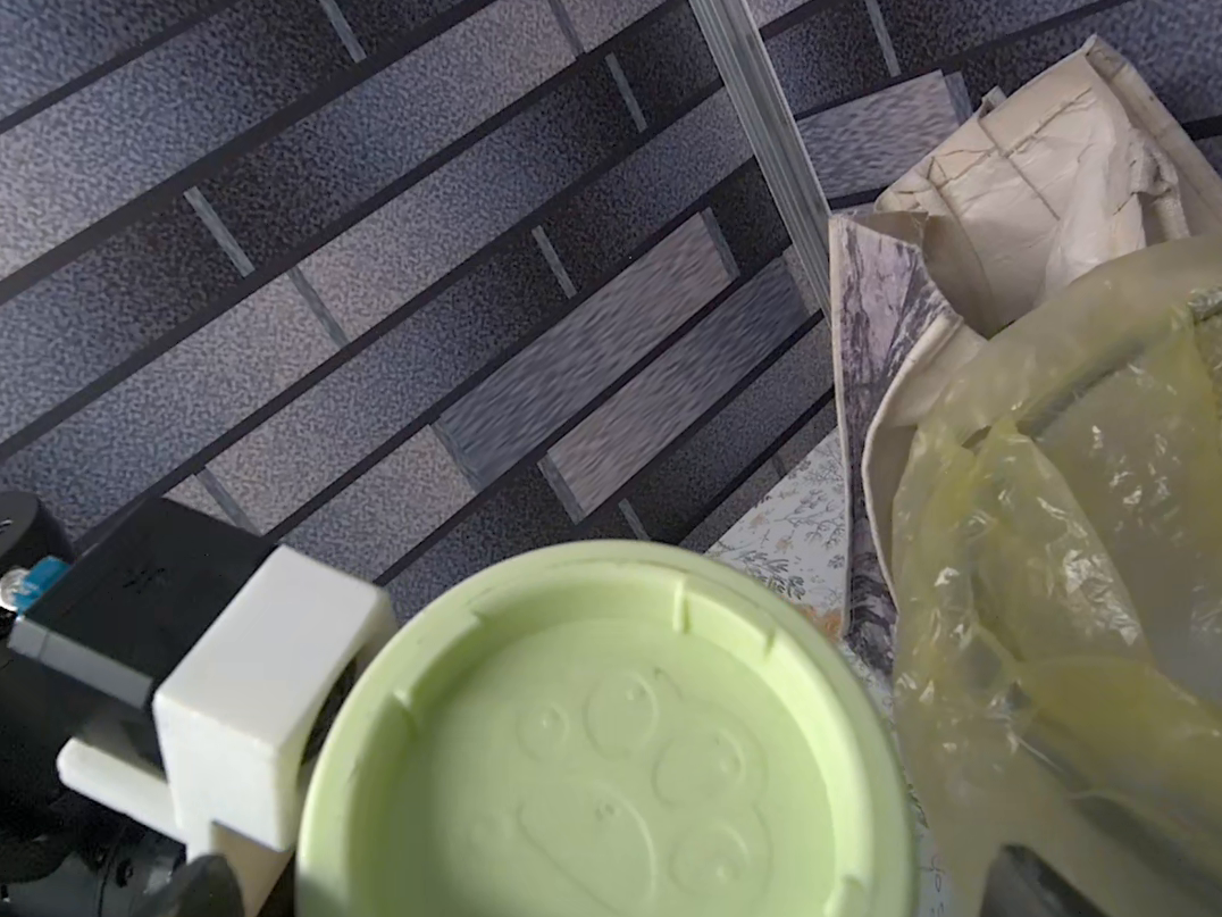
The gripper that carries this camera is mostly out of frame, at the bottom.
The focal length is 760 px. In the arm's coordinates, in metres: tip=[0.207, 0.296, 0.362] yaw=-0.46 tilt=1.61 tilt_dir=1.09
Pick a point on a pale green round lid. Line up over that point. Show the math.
Pale green round lid: at (609, 852)
Spot straight below the gripper: (606, 893)
Error right in the picture ≈ 0.003 m
Error up in the picture ≈ 0.001 m
Picture right, in the arm's axes = (cos(yaw), sin(yaw)) = (cos(-0.46), sin(-0.46)) = (0.896, -0.444)
Picture up, in the arm's axes = (-sin(yaw), cos(yaw)) = (0.444, 0.896)
Move = error right · picture right + error up · picture up = 0.003 · (0.896, -0.444) + 0.001 · (0.444, 0.896) = (0.003, 0.000) m
New position = tip + move = (0.207, 0.296) + (0.003, 0.000) = (0.210, 0.296) m
Distance to move = √(0.003² + 0.000²) = 0.003 m
Lined up before moving (within 0.02 m)? 0.003 < 0.02, so yes
